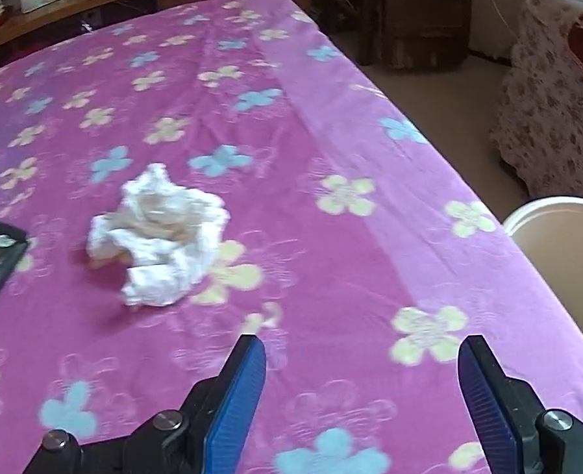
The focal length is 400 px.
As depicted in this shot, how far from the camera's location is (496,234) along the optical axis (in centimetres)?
22.5

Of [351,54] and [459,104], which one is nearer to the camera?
[459,104]

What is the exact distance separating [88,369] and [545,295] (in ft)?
0.836

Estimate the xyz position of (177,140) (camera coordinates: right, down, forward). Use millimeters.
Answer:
(-93, -76, 304)

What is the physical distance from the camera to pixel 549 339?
0.174 metres

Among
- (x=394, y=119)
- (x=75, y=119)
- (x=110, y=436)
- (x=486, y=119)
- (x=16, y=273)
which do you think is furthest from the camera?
(x=486, y=119)

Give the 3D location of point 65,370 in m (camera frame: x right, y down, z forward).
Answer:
(-0.123, 0.069, 0.180)

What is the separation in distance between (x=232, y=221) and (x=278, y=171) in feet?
0.173

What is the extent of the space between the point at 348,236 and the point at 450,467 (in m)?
0.138

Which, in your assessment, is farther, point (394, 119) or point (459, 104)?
point (459, 104)

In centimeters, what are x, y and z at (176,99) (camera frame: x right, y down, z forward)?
(-11.2, -12.8, 35.2)

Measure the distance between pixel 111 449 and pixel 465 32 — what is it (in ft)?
5.046

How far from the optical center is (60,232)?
24.7cm

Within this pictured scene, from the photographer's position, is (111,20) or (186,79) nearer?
(186,79)

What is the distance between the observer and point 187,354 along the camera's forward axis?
7.29 inches

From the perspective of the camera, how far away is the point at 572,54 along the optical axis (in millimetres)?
519

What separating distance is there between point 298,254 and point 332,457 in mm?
111

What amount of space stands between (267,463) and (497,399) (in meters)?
0.109

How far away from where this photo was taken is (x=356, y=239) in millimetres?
228

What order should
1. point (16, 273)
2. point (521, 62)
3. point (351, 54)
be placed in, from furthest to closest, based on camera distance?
point (351, 54) → point (521, 62) → point (16, 273)

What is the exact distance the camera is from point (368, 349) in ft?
0.597

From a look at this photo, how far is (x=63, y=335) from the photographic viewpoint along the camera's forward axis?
194 mm

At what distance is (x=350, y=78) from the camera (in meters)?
0.365
